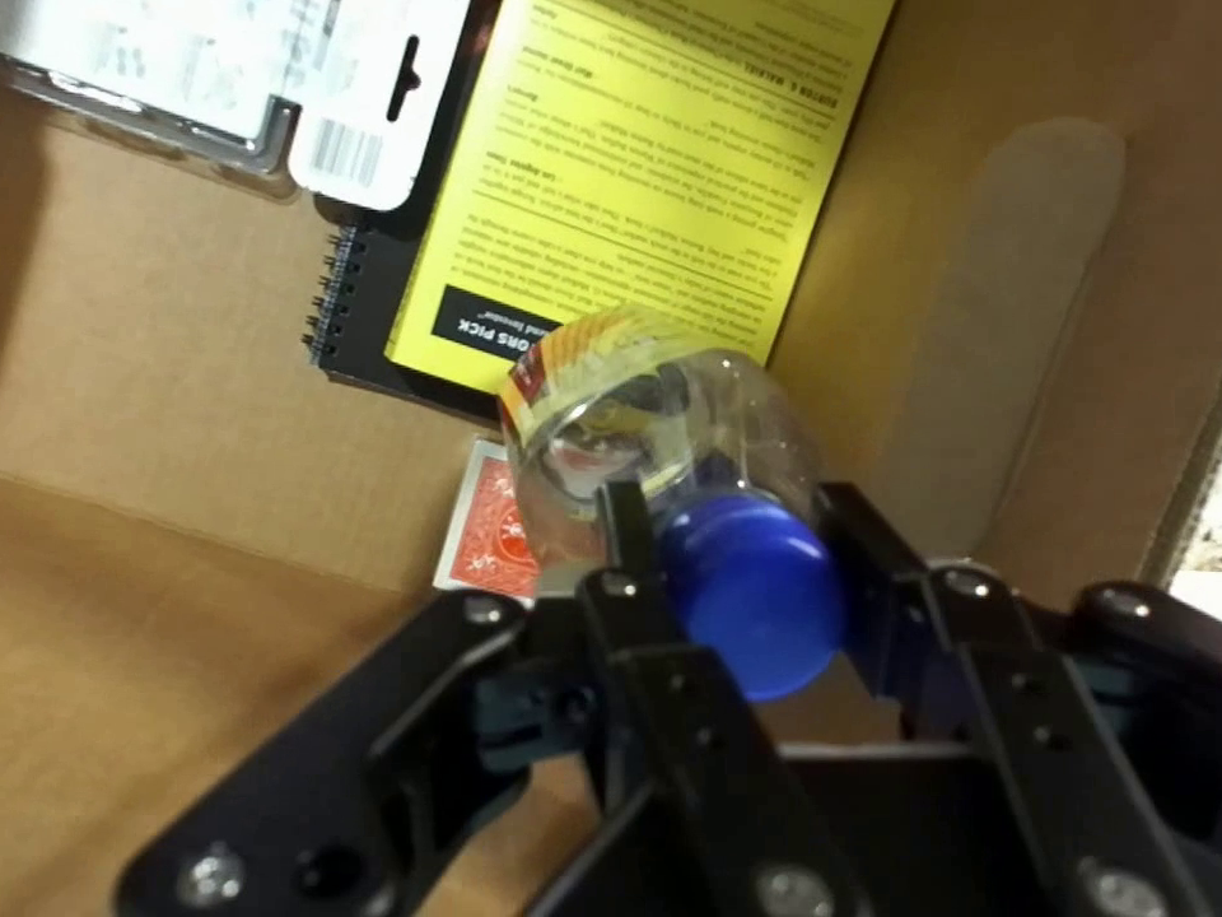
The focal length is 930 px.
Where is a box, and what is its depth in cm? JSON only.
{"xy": [97, 526], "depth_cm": 35.5}
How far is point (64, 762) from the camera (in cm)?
20.1
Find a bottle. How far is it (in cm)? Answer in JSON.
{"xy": [640, 405], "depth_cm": 19.6}
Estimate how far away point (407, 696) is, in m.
0.102
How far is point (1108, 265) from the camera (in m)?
0.199
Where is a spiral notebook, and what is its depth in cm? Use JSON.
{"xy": [368, 263], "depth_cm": 36.7}
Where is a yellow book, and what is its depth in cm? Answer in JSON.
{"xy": [657, 122], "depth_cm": 34.7}
